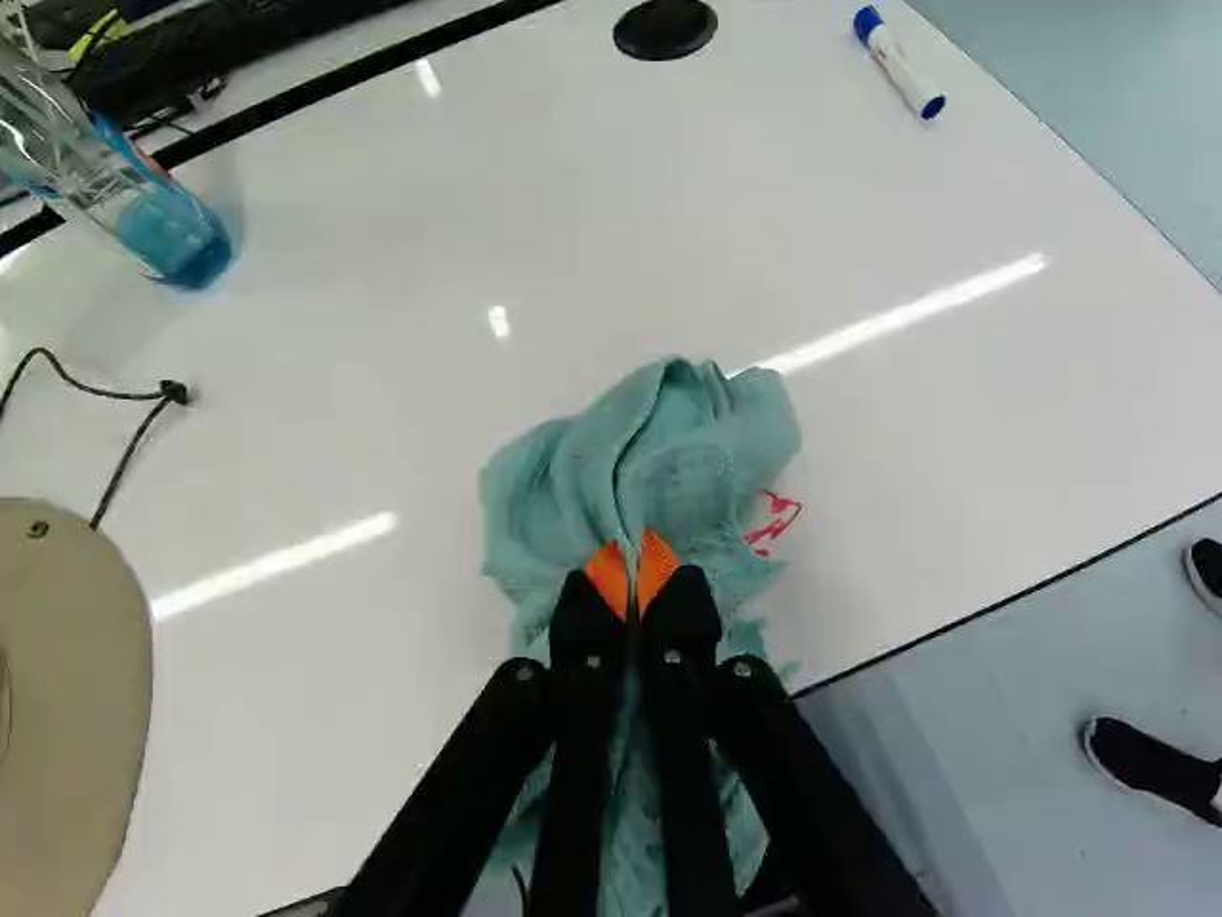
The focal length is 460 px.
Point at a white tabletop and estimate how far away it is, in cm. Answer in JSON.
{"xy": [384, 402], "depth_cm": 30.0}
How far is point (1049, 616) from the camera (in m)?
0.90
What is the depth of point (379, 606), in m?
0.26
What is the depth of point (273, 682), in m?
0.25
